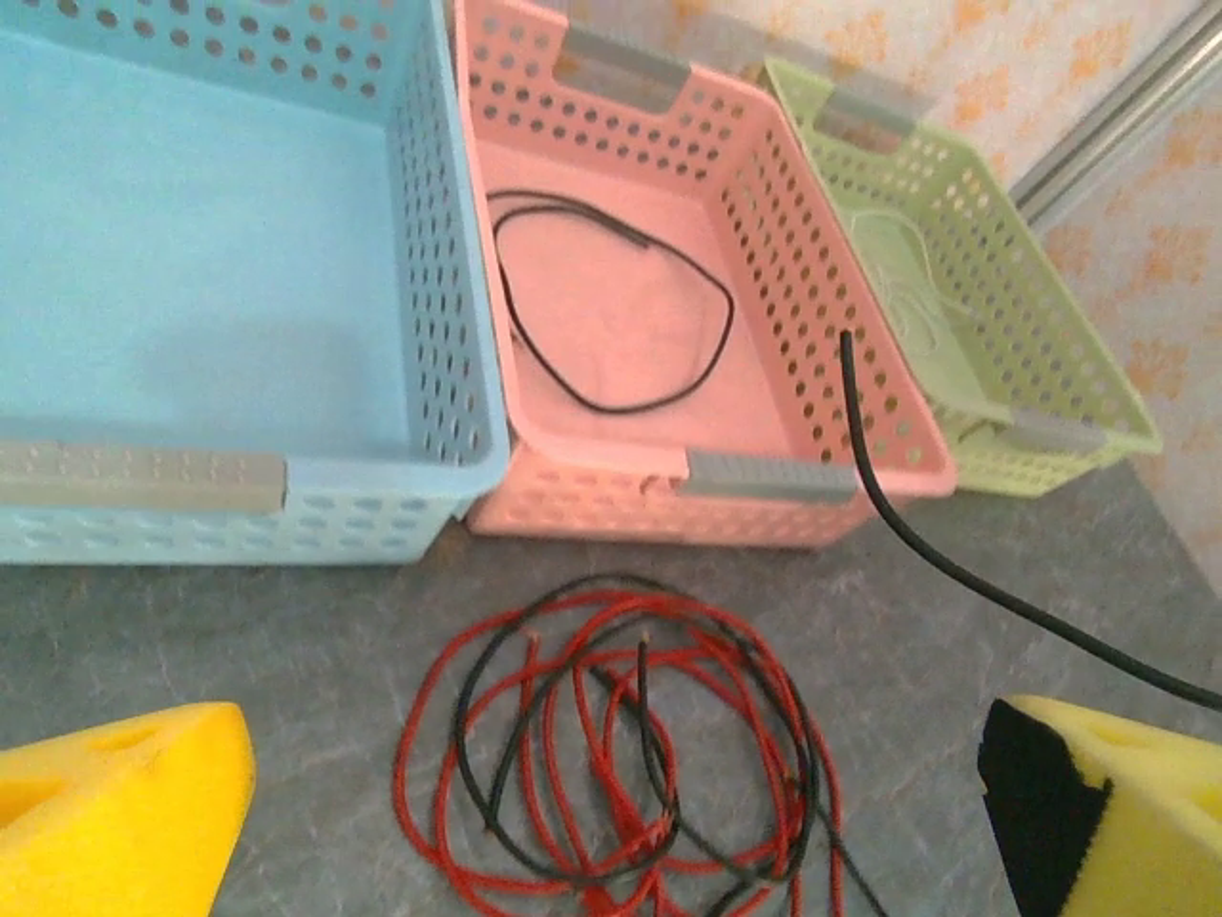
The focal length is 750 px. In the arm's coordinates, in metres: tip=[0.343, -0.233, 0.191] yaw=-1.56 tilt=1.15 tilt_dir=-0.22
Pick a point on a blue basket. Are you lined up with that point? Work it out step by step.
Blue basket: at (249, 352)
Spot straight below the gripper: (349, 901)
Error right in the image ~ -0.079 m
Error up in the image ~ 0.191 m
Image right, in the arm's axes = (cos(yaw), sin(yaw)) = (cos(-1.56), sin(-1.56)) = (0.011, -1.000)
Image up, in the arm's axes = (-sin(yaw), cos(yaw)) = (1.000, 0.011)
Move = error right * image right + error up * image up = -0.079 * (0.011, -1.000) + 0.191 * (1.000, 0.011) = (0.190, 0.081) m
New position = tip + move = (0.343, -0.233) + (0.190, 0.081) = (0.533, -0.152) m
Distance to move = sqrt(0.190**2 + 0.081**2) = 0.207 m
Lined up (within 0.02 m)? 0.207 >= 0.02, so no
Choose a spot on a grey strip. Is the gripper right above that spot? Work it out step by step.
Grey strip: at (715, 472)
Spot straight below the gripper: (349, 901)
Error right in the image ~ 0.086 m
Error up in the image ~ 0.128 m
Image right, in the arm's axes = (cos(yaw), sin(yaw)) = (cos(-1.56), sin(-1.56)) = (0.011, -1.000)
Image up, in the arm's axes = (-sin(yaw), cos(yaw)) = (1.000, 0.011)
Move = error right * image right + error up * image up = 0.086 * (0.011, -1.000) + 0.128 * (1.000, 0.011) = (0.129, -0.085) m
New position = tip + move = (0.343, -0.233) + (0.129, -0.085) = (0.472, -0.318) m
Distance to move = sqrt(0.129**2 + (-0.085)**2) = 0.154 m
Lined up (within 0.02 m)? 0.154 >= 0.02, so no
